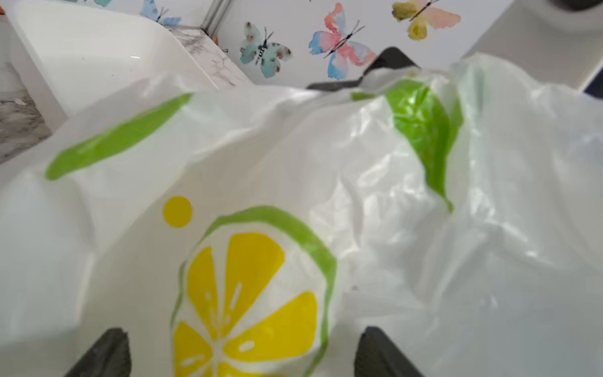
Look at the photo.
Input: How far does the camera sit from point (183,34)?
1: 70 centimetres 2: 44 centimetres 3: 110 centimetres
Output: 1
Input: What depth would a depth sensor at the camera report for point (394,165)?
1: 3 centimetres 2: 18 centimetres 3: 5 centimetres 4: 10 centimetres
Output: 4
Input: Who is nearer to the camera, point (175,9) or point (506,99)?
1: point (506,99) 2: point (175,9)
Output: 1
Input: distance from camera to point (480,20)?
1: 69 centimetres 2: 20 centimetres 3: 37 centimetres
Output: 1
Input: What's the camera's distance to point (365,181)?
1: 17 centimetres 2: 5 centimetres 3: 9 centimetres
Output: 3
